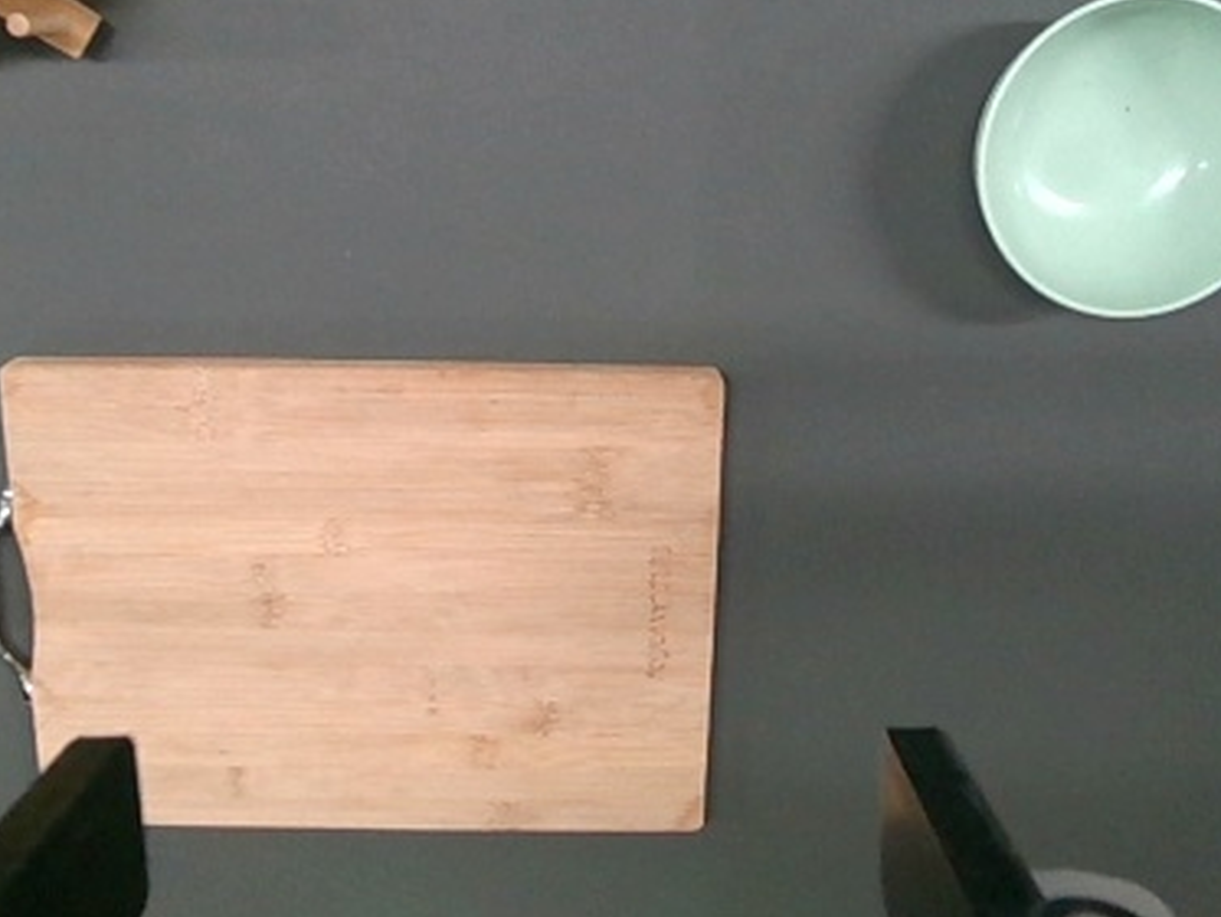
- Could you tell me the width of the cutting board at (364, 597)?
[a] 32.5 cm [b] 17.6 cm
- a
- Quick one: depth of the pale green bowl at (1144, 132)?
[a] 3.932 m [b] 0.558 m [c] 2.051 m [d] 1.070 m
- b
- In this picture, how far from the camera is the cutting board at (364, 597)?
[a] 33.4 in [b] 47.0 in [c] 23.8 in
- c
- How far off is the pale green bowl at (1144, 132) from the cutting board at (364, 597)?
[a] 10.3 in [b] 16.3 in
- b
